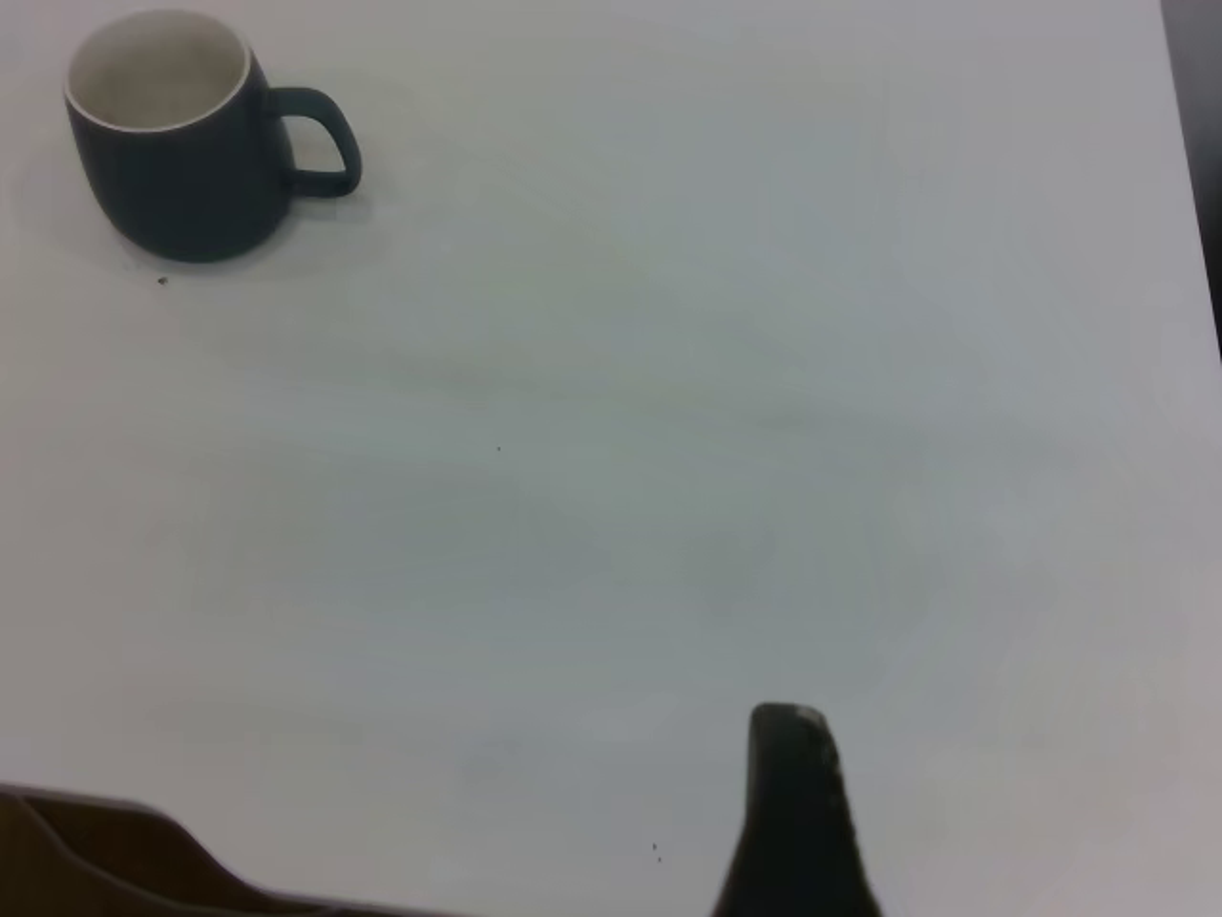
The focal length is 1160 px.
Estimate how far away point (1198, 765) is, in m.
0.474
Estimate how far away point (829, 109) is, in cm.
63.7
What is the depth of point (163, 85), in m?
0.535
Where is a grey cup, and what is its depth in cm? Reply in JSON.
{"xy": [176, 142], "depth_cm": 50.1}
